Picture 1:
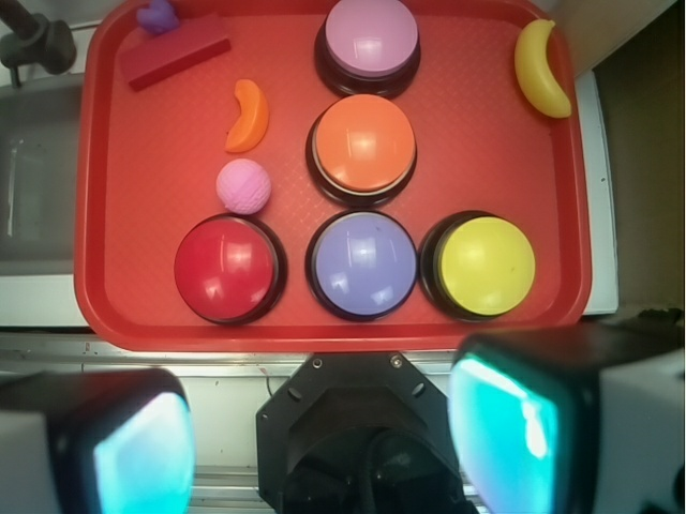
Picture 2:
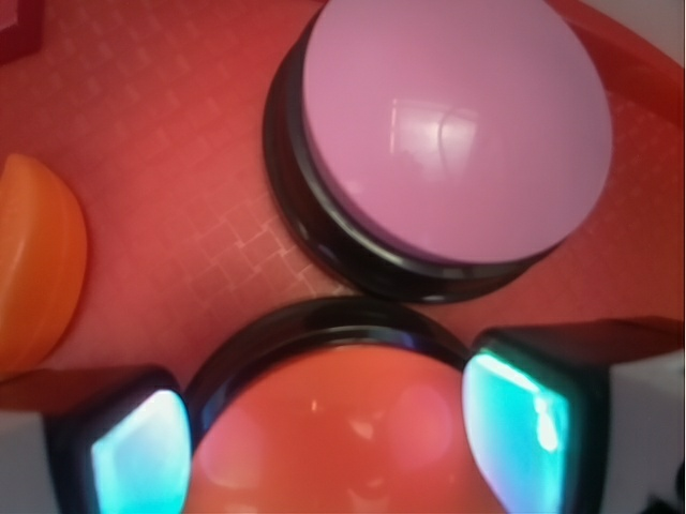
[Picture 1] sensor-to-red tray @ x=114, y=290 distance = 28.1cm.
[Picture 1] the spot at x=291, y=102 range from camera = 28.9cm.
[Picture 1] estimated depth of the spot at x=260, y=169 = 26.3cm.
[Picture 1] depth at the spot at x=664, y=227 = 24.7cm.
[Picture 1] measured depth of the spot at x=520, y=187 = 28.7cm.
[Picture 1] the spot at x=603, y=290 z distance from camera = 28.9cm.
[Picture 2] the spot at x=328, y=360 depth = 6.4cm.
